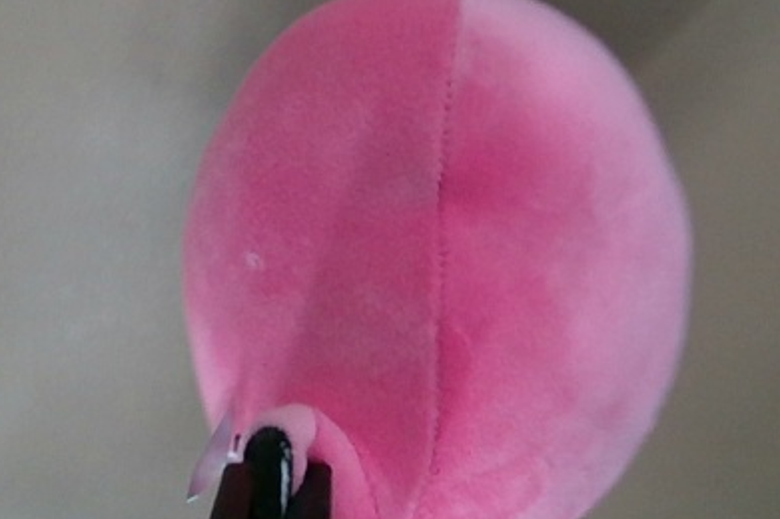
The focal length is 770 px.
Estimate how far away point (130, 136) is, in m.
0.40
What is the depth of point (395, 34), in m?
0.18
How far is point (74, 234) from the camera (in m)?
0.44
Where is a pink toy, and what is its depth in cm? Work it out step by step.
Pixel: (439, 244)
Endpoints: (242, 87), (639, 440)
Size in the image = sqrt((639 - 242)**2 + (440 - 87)**2) = 531 px
Actual size ~ 13.2 cm
Distance = focal length * actual size / size in the image = 770 * 13.2 / 531 = 19.1 cm
